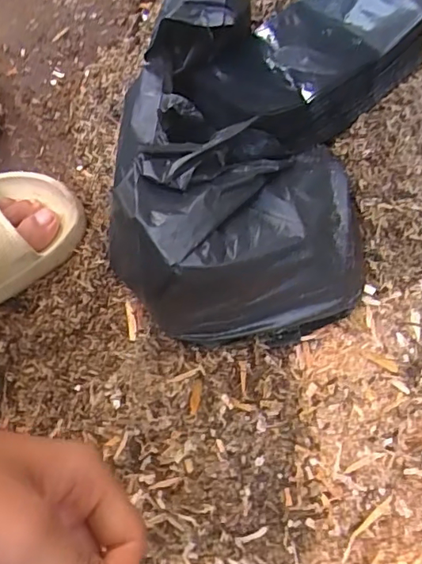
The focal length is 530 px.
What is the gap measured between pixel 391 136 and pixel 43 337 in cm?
30.8

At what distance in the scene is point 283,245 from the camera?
0.319 metres

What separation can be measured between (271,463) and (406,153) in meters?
0.239

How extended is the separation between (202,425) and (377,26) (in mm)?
299

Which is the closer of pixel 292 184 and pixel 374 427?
pixel 292 184

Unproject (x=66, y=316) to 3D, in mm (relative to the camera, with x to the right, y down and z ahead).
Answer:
(-118, 28, 430)

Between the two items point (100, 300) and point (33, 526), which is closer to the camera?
point (33, 526)

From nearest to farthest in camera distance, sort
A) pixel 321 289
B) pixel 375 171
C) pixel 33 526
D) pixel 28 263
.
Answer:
pixel 33 526
pixel 321 289
pixel 375 171
pixel 28 263

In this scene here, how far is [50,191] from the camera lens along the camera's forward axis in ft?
1.526

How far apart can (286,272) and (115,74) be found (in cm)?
30.9

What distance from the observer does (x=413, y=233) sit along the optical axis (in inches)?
14.66

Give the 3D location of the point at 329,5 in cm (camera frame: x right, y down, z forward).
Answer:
(8.4, -19.6, 37.7)

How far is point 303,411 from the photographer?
38.6 centimetres

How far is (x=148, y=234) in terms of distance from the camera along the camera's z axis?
11.86 inches

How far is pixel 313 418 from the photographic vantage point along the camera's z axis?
38.8 cm

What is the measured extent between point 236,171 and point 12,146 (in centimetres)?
28.6

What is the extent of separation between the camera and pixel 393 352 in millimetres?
396

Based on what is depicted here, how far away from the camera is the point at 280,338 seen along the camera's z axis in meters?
0.373

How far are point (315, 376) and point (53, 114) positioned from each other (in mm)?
353

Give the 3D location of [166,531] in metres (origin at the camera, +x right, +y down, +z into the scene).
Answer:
(-0.030, 0.167, 0.360)

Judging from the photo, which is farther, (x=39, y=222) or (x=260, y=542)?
(x=39, y=222)

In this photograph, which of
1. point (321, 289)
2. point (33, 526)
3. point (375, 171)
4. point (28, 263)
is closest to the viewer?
point (33, 526)

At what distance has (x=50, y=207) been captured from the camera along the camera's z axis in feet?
1.519
